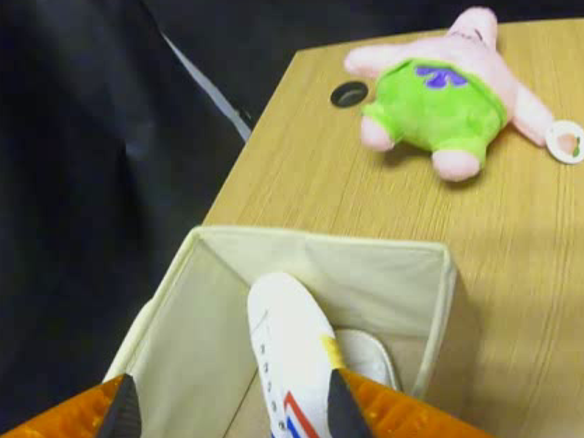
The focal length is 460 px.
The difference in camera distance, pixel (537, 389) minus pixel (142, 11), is -0.56 m.
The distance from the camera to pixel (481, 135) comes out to 0.40 m.
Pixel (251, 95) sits 1.02 m from the camera.
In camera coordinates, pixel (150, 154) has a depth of 0.95 m.
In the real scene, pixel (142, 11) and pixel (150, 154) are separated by 0.36 m, point to point.
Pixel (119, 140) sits 0.89 m from the camera.
